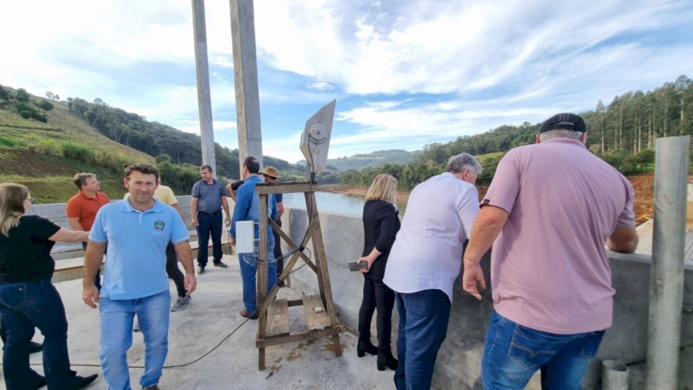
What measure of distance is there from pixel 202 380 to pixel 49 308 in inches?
52.3

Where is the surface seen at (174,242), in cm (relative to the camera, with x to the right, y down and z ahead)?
(-148, 40, 242)

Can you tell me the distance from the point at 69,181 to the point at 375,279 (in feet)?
120

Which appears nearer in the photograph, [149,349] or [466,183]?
[466,183]

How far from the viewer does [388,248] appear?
2.42 meters

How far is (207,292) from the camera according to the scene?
4477mm

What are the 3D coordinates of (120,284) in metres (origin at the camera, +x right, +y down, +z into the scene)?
(-1.71, 0.67, 2.14)

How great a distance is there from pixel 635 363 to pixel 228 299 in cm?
431

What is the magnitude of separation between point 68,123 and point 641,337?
93.0m

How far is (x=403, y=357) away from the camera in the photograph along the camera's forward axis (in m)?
2.20

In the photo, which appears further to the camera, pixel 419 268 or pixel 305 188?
pixel 305 188

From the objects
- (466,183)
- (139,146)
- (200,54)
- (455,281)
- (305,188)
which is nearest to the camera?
(466,183)

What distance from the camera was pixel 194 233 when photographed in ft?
28.9

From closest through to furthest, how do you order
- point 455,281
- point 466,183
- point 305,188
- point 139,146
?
point 466,183
point 455,281
point 305,188
point 139,146

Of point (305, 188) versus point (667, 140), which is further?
point (305, 188)

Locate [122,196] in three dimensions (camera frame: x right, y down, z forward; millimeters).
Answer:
(-25063, 113, 31562)

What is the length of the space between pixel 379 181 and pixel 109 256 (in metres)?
2.24

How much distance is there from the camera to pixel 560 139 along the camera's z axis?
1411 millimetres

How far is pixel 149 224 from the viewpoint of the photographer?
2266mm

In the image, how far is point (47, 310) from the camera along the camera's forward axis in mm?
2197

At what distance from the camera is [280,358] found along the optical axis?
2.78 m

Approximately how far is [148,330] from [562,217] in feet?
9.61

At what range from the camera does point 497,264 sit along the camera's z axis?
4.88 feet
